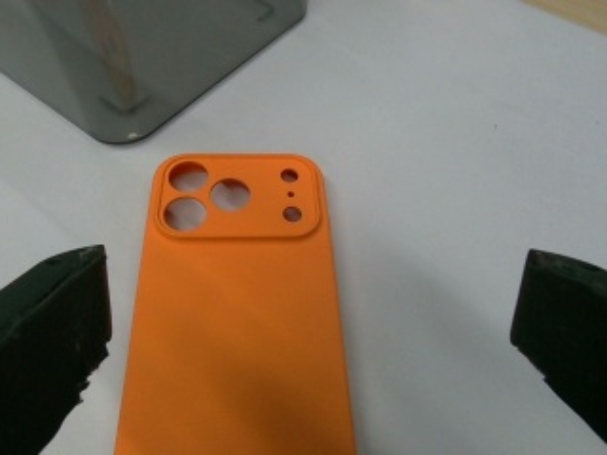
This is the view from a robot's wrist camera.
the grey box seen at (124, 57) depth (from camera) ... 158 mm.
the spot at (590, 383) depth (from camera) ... 75 mm.
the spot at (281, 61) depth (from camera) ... 238 mm.
